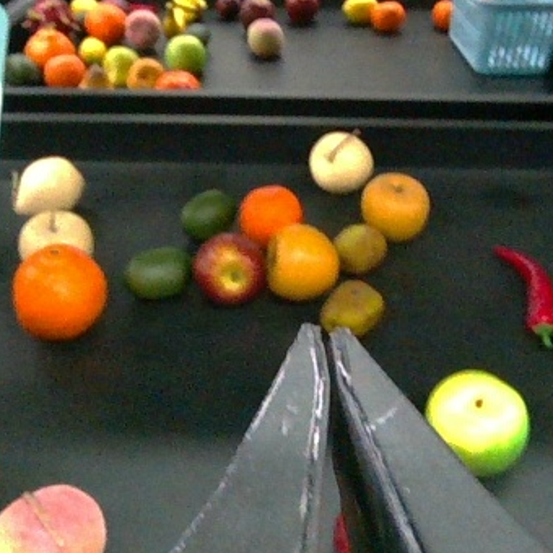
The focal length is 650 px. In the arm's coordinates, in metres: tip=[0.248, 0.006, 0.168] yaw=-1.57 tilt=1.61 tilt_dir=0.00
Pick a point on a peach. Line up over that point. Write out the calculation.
Peach: at (44, 542)
Spot straight below the gripper: below the picture
Gap right in the picture: about -0.173 m
Gap up in the picture: about 0.213 m
Picture right, in the arm's axes = (cos(yaw), sin(yaw)) = (cos(-1.57), sin(-1.57)) = (0.001, -1.000)
Picture up, in the arm's axes = (-sin(yaw), cos(yaw)) = (1.000, 0.001)
Move = gap right * picture right + gap up * picture up = -0.173 * (0.001, -1.000) + 0.213 * (1.000, 0.001) = (0.213, 0.173) m
Target = tip + move = (0.248, 0.006) + (0.213, 0.173) = (0.461, 0.179) m
Distance to move = sqrt(0.213^2 + 0.173^2) = 0.274 m
Lined up before the move (within 0.02 m)? 0.274 >= 0.02, so no
